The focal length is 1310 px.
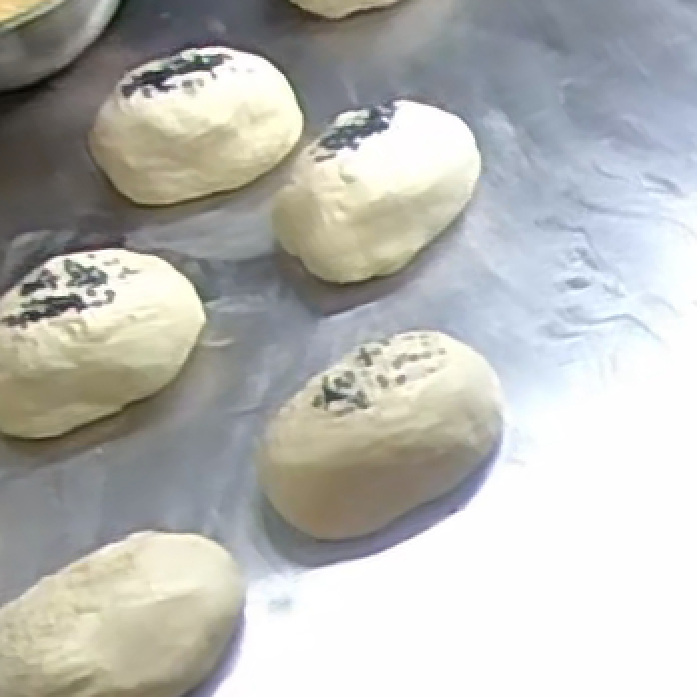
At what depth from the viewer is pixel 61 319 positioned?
49.7cm

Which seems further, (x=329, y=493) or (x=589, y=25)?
(x=589, y=25)

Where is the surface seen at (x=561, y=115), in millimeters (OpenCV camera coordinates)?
(95, -103, 577)

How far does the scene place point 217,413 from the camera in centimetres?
52.0

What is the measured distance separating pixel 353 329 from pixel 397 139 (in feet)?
0.26

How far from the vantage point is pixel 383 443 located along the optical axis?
0.45m

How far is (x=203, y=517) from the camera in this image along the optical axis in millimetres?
495

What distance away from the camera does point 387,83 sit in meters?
0.62

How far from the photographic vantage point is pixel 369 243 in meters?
0.52

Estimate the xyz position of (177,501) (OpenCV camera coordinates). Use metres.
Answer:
(-0.064, 0.057, 0.499)

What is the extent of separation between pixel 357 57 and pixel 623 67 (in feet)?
0.43

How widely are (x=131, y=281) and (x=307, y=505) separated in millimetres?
119

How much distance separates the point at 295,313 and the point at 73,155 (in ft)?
0.72

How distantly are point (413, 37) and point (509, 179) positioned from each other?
0.381ft

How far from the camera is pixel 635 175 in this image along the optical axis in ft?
1.81

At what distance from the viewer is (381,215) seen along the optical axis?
20.36 inches

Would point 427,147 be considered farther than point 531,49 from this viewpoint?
No

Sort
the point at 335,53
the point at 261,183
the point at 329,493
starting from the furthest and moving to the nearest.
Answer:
the point at 335,53
the point at 261,183
the point at 329,493

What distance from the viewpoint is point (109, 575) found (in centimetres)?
43.9

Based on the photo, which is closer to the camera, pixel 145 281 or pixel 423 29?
pixel 145 281

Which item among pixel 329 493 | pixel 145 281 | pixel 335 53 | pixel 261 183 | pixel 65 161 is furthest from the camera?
pixel 65 161

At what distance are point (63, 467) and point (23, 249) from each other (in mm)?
121

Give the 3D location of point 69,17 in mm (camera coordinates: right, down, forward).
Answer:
(-130, -154, 604)
